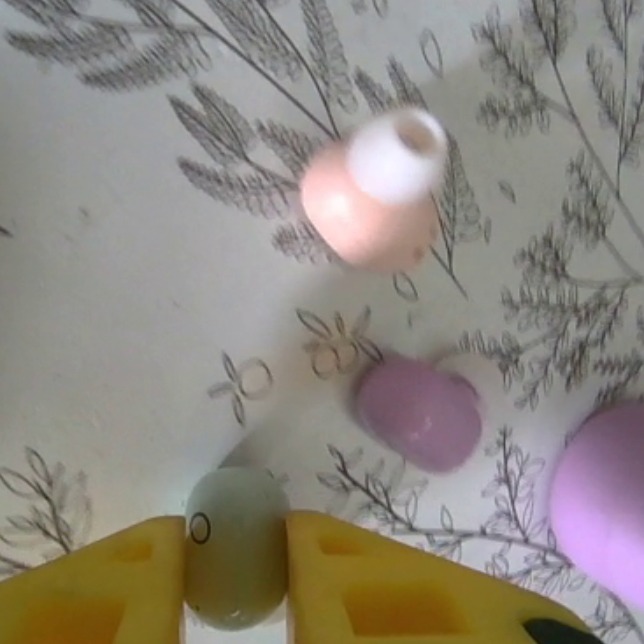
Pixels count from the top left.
Poking the pale green earbud at 236,567 so it drifts toward the purple earbud at 418,413: right or left side, as the camera sees it? Answer: Left
Suppose the picture is mirrored top-to-bottom. Is the purple earbud at 418,413 then to the right or left of the pale green earbud at 236,567? Answer: Right
